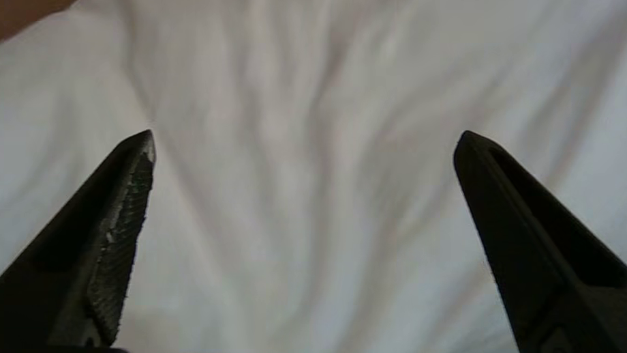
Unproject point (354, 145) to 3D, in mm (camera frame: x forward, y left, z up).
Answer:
(393, -35, 27)

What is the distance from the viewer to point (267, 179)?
373 mm

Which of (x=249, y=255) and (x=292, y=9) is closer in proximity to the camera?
(x=249, y=255)

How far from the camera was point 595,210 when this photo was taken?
1.339 ft

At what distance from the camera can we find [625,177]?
1.357ft

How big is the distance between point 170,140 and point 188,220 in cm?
8.8

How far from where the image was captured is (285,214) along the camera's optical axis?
0.36m

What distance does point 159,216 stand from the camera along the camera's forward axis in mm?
348

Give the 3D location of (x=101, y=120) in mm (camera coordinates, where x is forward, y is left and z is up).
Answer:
(411, 206, 54)

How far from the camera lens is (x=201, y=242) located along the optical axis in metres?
0.35

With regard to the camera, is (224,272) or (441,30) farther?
(441,30)

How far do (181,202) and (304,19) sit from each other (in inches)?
13.00

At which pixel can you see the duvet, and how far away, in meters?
(307,48), 0.530 meters

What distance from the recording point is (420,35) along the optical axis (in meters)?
0.55

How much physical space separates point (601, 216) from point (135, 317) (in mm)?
400

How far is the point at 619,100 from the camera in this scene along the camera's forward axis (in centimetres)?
41.8

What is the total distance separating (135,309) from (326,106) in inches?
10.30
